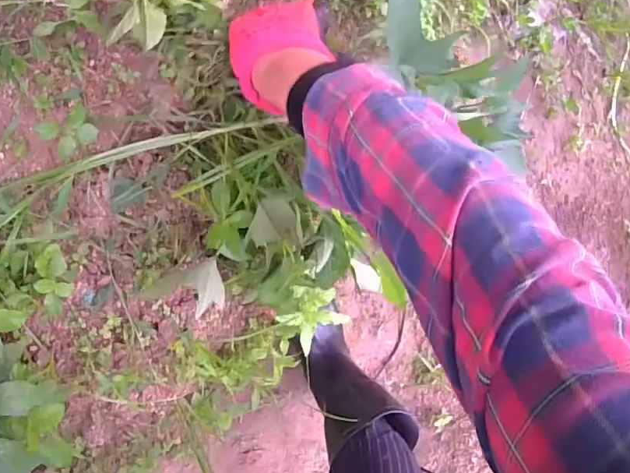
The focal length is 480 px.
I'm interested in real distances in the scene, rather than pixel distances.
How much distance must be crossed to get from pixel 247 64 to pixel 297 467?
0.741 metres

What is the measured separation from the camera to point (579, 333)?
0.170m

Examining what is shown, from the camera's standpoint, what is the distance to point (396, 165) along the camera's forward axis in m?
0.254

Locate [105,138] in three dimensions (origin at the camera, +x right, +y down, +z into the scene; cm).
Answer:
(-20.2, -10.1, 43.2)

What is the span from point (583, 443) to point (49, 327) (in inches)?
20.21

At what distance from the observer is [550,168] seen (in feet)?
3.107

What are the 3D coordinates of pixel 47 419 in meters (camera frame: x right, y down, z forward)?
(-0.261, 0.175, 0.391)

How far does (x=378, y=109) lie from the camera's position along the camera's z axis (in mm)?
281

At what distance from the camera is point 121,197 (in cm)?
43.5

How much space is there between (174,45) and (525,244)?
38.8 cm

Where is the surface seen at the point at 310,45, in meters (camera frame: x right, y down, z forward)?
(-0.001, -0.169, 0.400)

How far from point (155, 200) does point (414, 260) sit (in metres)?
0.327

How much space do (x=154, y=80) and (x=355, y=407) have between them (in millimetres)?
470

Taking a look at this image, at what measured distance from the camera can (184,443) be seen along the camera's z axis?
0.697 m

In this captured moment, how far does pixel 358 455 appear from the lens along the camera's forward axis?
514 mm

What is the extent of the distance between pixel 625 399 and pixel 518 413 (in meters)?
0.044

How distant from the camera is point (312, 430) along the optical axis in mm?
839

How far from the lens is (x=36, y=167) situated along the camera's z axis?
0.414 meters
